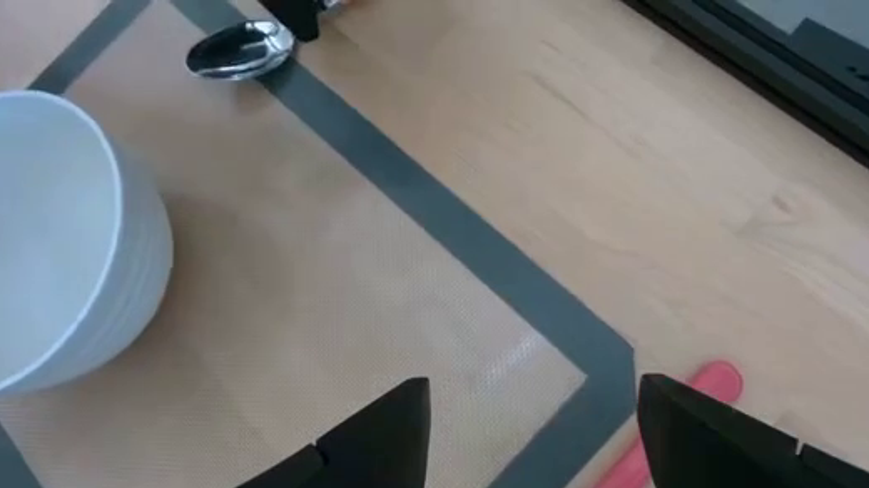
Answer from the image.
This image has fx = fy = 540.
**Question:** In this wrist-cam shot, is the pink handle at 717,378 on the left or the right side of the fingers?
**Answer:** Right.

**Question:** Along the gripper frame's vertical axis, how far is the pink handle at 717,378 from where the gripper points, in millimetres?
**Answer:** 60 mm down.

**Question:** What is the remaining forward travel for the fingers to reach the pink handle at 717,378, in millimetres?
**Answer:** 119 mm.

